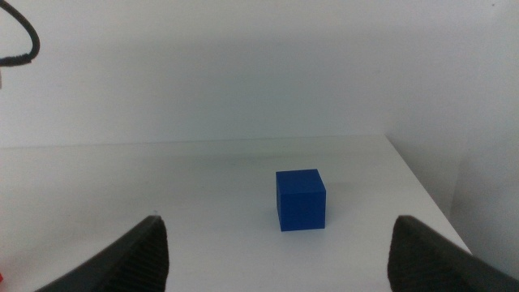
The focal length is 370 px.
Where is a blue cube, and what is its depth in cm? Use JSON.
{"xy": [300, 199], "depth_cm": 39.5}
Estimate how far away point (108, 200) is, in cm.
49.0
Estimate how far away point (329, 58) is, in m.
0.608
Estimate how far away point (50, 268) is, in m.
0.373
